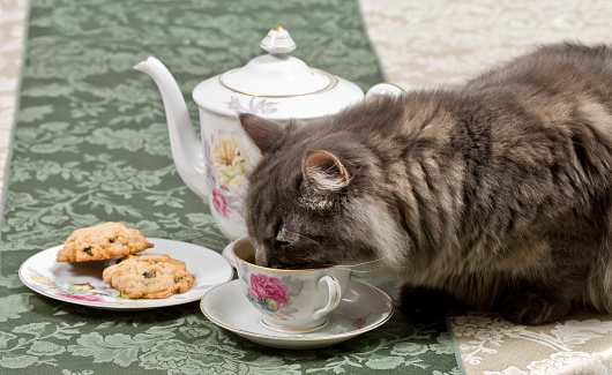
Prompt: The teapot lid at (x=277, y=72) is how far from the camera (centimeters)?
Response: 113.6 cm

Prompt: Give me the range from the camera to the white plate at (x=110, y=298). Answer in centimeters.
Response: 104.8 cm

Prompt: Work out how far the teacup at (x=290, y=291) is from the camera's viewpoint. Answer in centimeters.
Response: 98.4 cm

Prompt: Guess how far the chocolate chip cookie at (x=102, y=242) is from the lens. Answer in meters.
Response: 1.077 m

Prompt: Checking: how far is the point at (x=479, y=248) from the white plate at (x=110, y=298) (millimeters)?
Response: 302 mm

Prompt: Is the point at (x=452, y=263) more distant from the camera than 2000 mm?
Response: no

